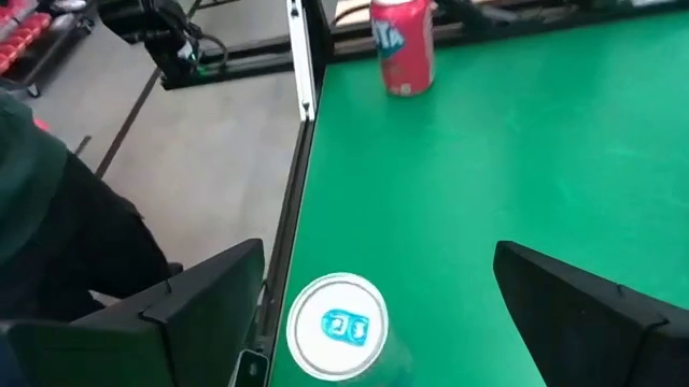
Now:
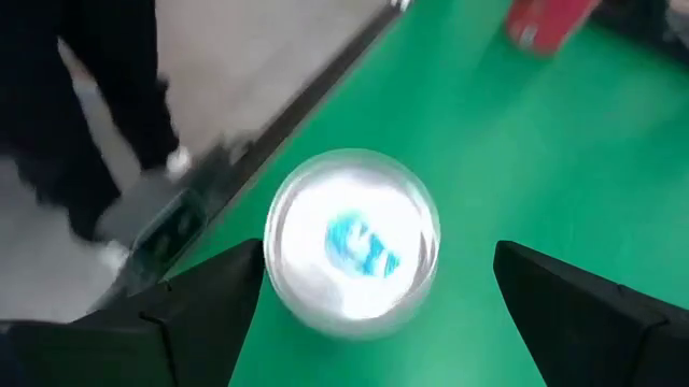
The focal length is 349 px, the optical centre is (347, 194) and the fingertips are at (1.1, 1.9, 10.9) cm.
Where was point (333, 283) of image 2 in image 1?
[340, 353]
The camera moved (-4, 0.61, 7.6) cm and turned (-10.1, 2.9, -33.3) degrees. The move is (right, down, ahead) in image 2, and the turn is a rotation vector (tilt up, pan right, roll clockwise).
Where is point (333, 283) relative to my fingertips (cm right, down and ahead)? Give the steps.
Same point in image 1: (340, 353)
Lens distortion: small
Corrected for the turn = (340, 353) rotated by (10.1, -2.9, 33.3) degrees = (259, 255)
Shift in x = 259 − 333 = -74 px
Pixels from centre = 259 − 347 = -88 px
Depth = (focal length × move right − pixels from centre × move ahead) / shift = (349 × (-4) − (-88) × 7.6) / (-74) = (-1396 − (-668.8)) / (-74) = -727.2 / (-74) = 9.8 cm
Right of the camera = (x − centre x) × depth / focal length = (333 − 347) × 9.8 / 349 = -0.4 cm
Down from the camera = (y − centre y) × depth / focal length = (283 − 194) × 9.8 / 349 = 2.5 cm
Offset = (right, down, depth) − fingertips = (-0.4, 2.5, 9.8) − (1.1, 1.9, 10.9) = (-1.5, 0.6, -1.1) cm
Would the fingertips close on that exact spot? yes
